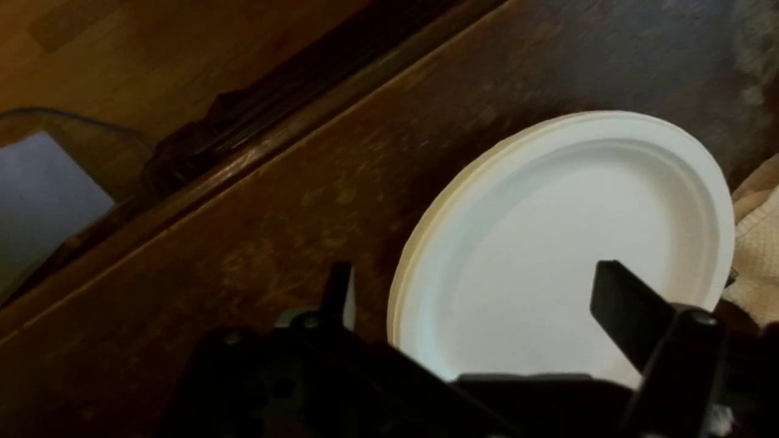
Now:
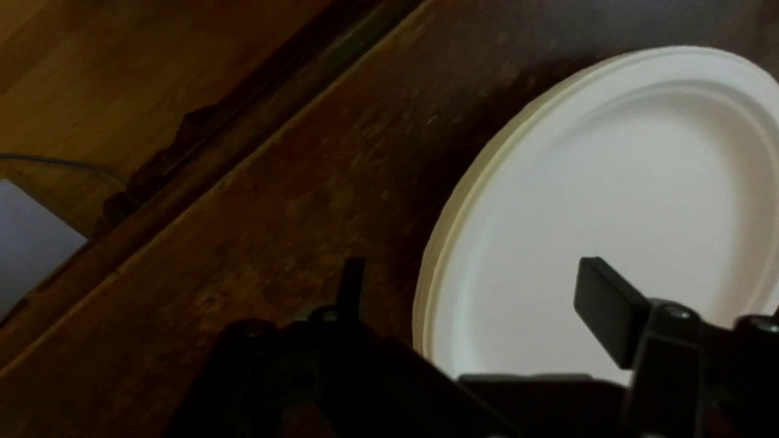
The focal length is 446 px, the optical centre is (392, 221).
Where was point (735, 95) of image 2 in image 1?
[670, 155]
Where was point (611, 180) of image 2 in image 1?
[566, 210]
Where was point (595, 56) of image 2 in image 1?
[563, 109]
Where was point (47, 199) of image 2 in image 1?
[79, 154]
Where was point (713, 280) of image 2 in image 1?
hidden
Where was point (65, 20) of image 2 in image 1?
out of view
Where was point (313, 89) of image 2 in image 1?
[335, 110]
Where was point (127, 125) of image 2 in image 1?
[161, 95]
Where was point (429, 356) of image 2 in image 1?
[398, 329]
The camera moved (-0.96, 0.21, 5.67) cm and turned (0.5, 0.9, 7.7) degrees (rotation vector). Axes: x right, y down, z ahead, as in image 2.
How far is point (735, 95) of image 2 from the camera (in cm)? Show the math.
Same point in image 1: (670, 155)
Lens distortion: small
Without the rotation = (670, 155) rotated by (-0.5, -0.9, -7.7) degrees = (649, 124)
Disparity in x = 649 - 735 = -86 px
Pixels from centre = 649 - 392 = 257 px
Depth = (focal length * move right - pixels from centre * move ahead) / disparity = (446 * (-0.96) - 257 * 5.67) / (-86) = (-428.16 - 1457.19) / (-86) = -1885.35 / (-86) = 21.9 cm
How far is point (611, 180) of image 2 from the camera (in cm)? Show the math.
Same point in image 1: (566, 210)
Lens distortion: small
Without the rotation = (566, 210) rotated by (-0.5, -0.9, -7.7) degrees = (555, 191)
Disparity in x = 555 - 611 = -56 px
Pixels from centre = 555 - 392 = 163 px
Depth = (focal length * move right - pixels from centre * move ahead) / disparity = (446 * (-0.96) - 163 * 5.67) / (-56) = (-428.16 - 924.21) / (-56) = -1352.37 / (-56) = 24.1 cm
